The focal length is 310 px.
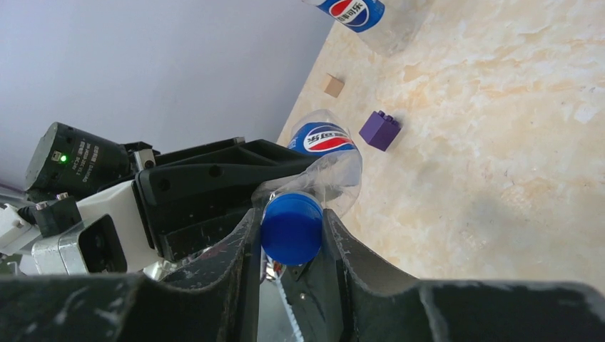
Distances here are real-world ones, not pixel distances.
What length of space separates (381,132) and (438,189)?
0.109m

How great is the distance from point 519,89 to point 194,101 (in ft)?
2.035

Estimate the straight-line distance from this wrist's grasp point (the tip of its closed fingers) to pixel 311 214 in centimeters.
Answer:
1.3

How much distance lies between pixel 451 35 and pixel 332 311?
0.403 metres

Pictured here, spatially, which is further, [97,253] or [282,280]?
[282,280]

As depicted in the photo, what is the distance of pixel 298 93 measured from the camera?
78.0 cm

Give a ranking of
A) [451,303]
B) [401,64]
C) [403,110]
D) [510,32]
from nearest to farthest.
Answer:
1. [451,303]
2. [510,32]
3. [403,110]
4. [401,64]

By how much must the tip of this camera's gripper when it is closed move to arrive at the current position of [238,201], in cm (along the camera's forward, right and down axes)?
(8.0, -4.3, 0.0)

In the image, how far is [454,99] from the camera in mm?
352

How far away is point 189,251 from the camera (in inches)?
7.87

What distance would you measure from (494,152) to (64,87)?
74.7cm

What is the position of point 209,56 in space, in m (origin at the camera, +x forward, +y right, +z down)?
(0.674, -0.205, -0.256)

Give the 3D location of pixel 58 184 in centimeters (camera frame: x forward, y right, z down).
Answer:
(22.0, -17.6, 0.8)

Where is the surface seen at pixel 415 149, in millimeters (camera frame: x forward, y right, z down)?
(379, 139, -29)

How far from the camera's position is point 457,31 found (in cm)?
37.6

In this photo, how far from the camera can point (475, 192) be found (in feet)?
0.980

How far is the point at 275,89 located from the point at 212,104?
153 mm

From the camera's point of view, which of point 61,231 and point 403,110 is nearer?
point 61,231

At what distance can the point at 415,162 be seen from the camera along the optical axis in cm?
37.3

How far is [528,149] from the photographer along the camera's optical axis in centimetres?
27.0

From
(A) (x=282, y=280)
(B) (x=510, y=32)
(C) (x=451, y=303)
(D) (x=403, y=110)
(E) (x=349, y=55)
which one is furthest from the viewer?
(E) (x=349, y=55)

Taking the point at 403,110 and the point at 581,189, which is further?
the point at 403,110

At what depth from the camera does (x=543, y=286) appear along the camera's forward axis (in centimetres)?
3.4

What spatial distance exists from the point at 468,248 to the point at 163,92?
65.1 cm

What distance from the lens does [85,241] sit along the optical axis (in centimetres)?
16.0

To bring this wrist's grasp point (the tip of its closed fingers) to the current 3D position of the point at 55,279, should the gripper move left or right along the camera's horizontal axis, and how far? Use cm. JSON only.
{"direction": "left", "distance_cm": 2.3}

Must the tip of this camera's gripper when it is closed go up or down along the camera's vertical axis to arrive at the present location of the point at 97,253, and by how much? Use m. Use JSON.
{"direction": "down", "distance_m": 0.024}
